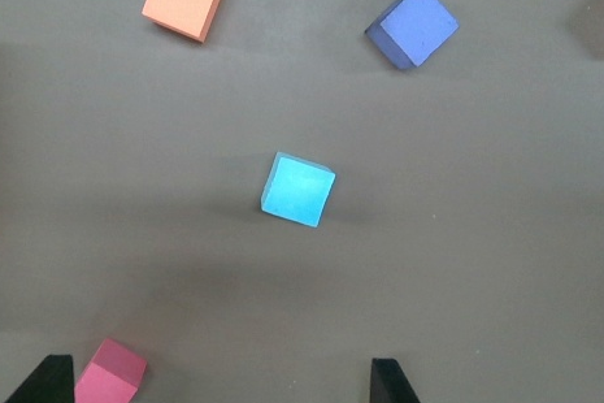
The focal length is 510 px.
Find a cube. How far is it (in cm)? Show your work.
Location: (112, 377)
Edge pixels: (86, 369), (131, 398)
Size in the image = √((131 - 86)² + (398 - 369)²) = 54 px
Physical size ≈ 5.9 cm
Distance = focal length × physical size / size in the image = 510 × 5.9 / 54 = 55.7 cm
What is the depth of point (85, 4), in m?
0.54
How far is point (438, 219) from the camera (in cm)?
59.3
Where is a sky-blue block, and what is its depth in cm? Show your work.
Location: (296, 191)
Edge pixels: (268, 180), (326, 199)
Size in the image = √((326 - 268)² + (199 - 180)²) = 61 px
Physical size ≈ 6.3 cm
Distance = focal length × physical size / size in the image = 510 × 6.3 / 61 = 52.7 cm
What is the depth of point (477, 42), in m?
0.56
